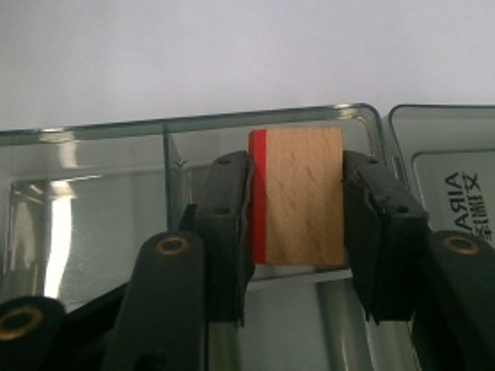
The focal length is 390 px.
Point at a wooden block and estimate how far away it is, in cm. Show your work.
Pixel: (297, 153)
Edges: (297, 128), (297, 263)
Apparent size = 263 - 128 = 135 px
Actual size ≈ 2.9 cm
Depth = focal length × actual size / apparent size = 390 × 2.9 / 135 = 8.4 cm
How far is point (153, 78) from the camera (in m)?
0.160
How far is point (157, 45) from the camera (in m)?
0.165
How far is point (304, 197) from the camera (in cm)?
8.2
